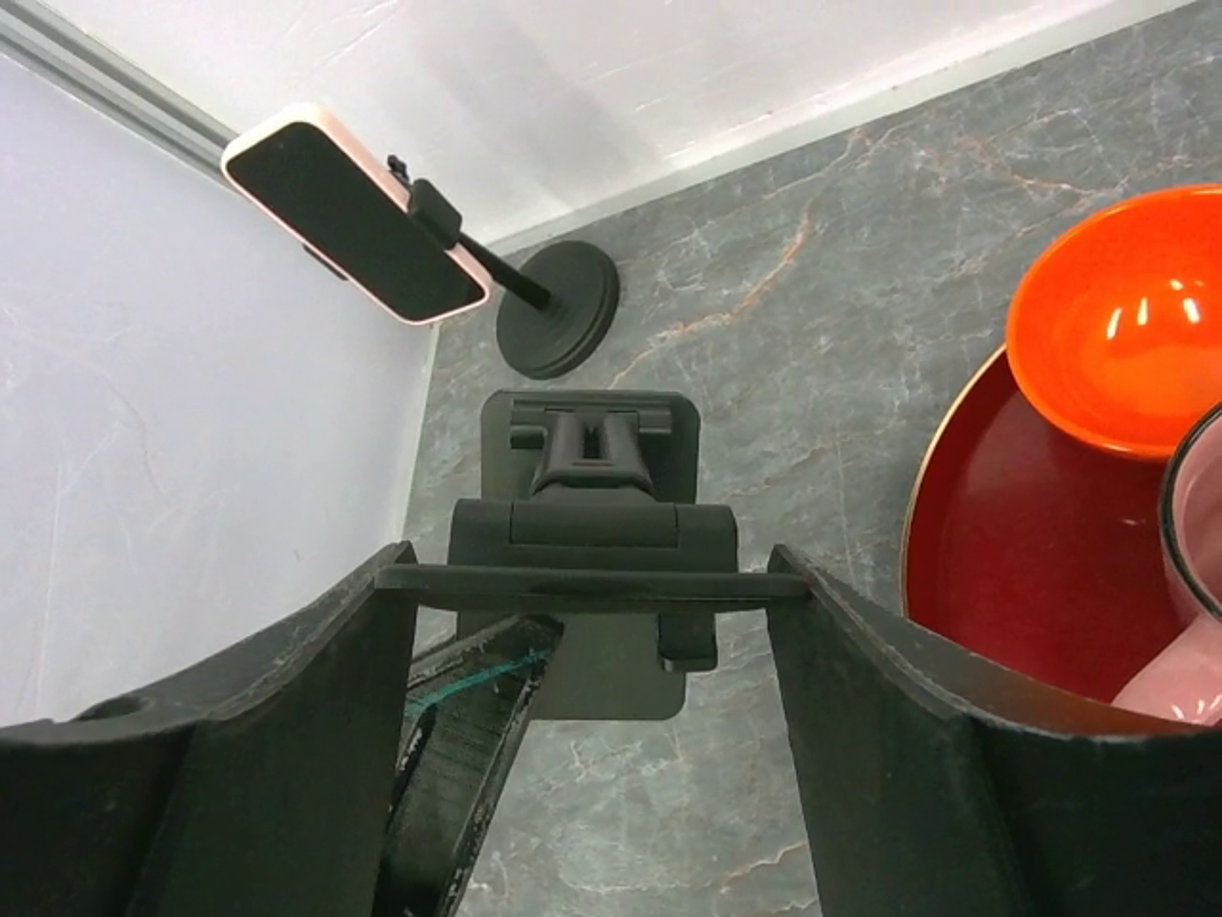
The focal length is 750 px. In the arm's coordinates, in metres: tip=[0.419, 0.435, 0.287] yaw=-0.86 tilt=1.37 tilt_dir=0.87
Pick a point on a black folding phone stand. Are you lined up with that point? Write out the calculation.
Black folding phone stand: pixel (594, 459)
Where the gripper would land if lowered vertically: (598, 564)
Error right in the picture ≈ -0.018 m
Error up in the picture ≈ 0.037 m
Picture right, in the arm's axes = (cos(yaw), sin(yaw)) = (cos(-0.86), sin(-0.86)) = (0.652, -0.758)
Picture up, in the arm's axes = (-sin(yaw), cos(yaw)) = (0.758, 0.652)
Move = error right × picture right + error up × picture up = -0.018 × (0.652, -0.758) + 0.037 × (0.758, 0.652) = (0.016, 0.038) m
New position = tip + move = (0.419, 0.435) + (0.016, 0.038) = (0.435, 0.473) m
Distance to move = √(0.016² + 0.038²) = 0.041 m
Lined up (within 0.02 m)? 0.041 ≥ 0.02, so no
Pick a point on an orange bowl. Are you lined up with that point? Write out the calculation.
Orange bowl: pixel (1117, 318)
Where the gripper would land if lowered vertically: (598, 564)
Error right in the picture ≈ 0.107 m
Error up in the picture ≈ 0.143 m
Picture right, in the arm's axes = (cos(yaw), sin(yaw)) = (cos(-0.86), sin(-0.86)) = (0.652, -0.758)
Picture up, in the arm's axes = (-sin(yaw), cos(yaw)) = (0.758, 0.652)
Move = error right × picture right + error up × picture up = 0.107 × (0.652, -0.758) + 0.143 × (0.758, 0.652) = (0.178, 0.012) m
New position = tip + move = (0.419, 0.435) + (0.178, 0.012) = (0.597, 0.447) m
Distance to move = √(0.178² + 0.012²) = 0.178 m
Lined up (within 0.02 m)? 0.178 ≥ 0.02, so no
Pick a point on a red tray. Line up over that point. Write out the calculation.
Red tray: pixel (993, 554)
Where the gripper would land if lowered vertically: (598, 564)
Error right in the picture ≈ 0.034 m
Error up in the picture ≈ 0.062 m
Picture right, in the arm's axes = (cos(yaw), sin(yaw)) = (cos(-0.86), sin(-0.86)) = (0.652, -0.758)
Picture up, in the arm's axes = (-sin(yaw), cos(yaw)) = (0.758, 0.652)
Move = error right × picture right + error up × picture up = 0.034 × (0.652, -0.758) + 0.062 × (0.758, 0.652) = (0.069, 0.015) m
New position = tip + move = (0.419, 0.435) + (0.069, 0.015) = (0.488, 0.450) m
Distance to move = √(0.069² + 0.015²) = 0.071 m
Lined up already (within 0.02 m)? 0.071 ≥ 0.02, so no
